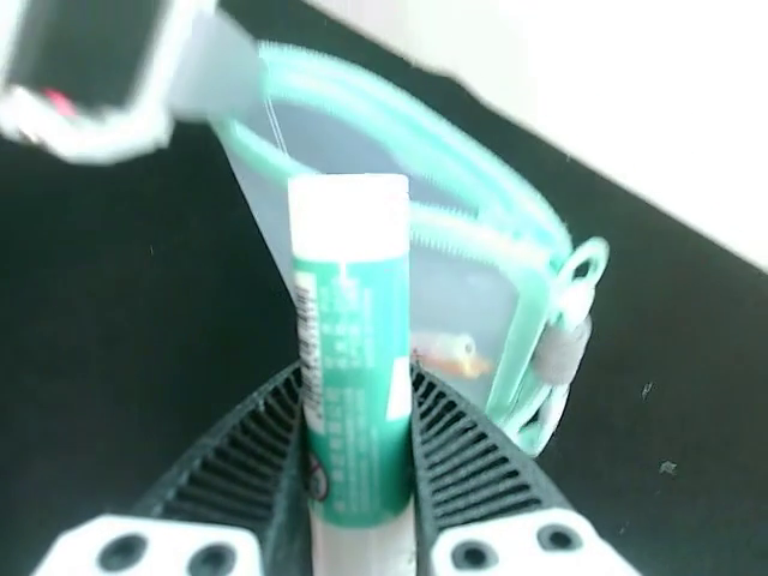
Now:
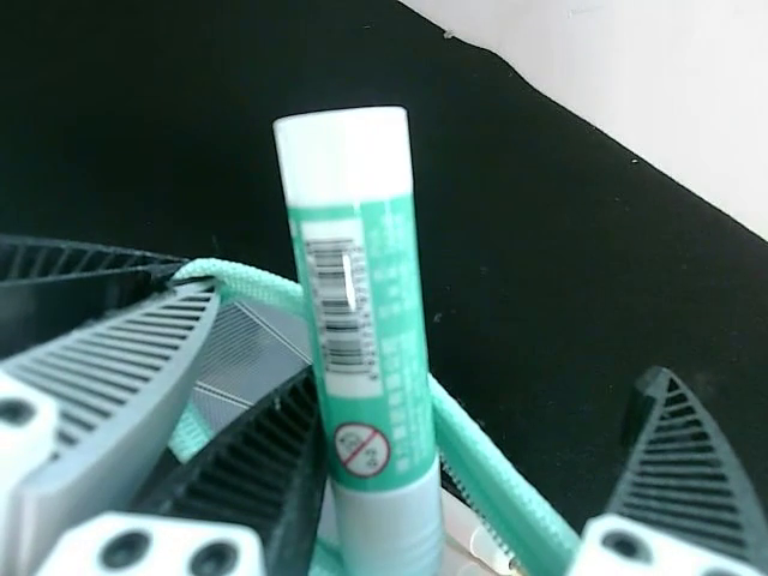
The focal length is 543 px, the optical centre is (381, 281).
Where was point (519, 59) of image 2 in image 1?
[469, 78]
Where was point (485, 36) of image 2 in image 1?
[442, 60]
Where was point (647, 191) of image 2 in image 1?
[576, 186]
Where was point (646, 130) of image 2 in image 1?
[571, 130]
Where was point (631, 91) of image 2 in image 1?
[558, 98]
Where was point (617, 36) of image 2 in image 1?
[544, 52]
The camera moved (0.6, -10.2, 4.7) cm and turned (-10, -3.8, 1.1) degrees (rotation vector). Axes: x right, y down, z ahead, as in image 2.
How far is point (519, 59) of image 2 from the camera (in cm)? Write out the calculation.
Match in image 1: (469, 78)
Lens distortion: small
Without the rotation = (469, 78) rotated by (10, 3.8, -1.1) degrees = (511, -45)
Shift in y = -45 - 59 = -104 px
Pixels from centre = -45 - 281 = -326 px
Depth = (focal length · move down - pixels from centre · move ahead) / shift = (543 · (-10.2) - (-326) · 4.7) / (-104) = (-5538.6 - (-1532.2)) / (-104) = -4006.4 / (-104) = 38.5 cm
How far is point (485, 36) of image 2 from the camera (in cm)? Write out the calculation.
Match in image 1: (442, 60)
Lens distortion: small
Without the rotation = (442, 60) rotated by (10, 3.8, -1.1) degrees = (481, -65)
Shift in y = -65 - 36 = -101 px
Pixels from centre = -65 - 281 = -346 px
Depth = (focal length · move down - pixels from centre · move ahead) / shift = (543 · (-10.2) - (-346) · 4.7) / (-101) = (-5538.6 - (-1626.2)) / (-101) = -3912.4 / (-101) = 38.7 cm
